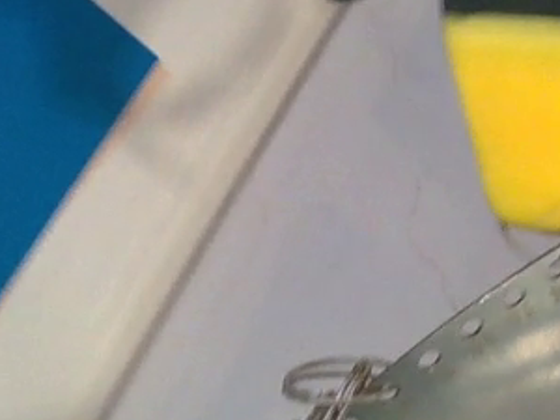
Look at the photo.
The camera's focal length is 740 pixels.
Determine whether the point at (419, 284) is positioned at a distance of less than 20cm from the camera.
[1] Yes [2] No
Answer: 2
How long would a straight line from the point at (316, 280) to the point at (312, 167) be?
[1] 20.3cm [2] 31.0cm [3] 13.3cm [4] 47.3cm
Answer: 3
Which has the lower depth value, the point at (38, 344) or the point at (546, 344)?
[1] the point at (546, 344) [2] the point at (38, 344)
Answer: 1
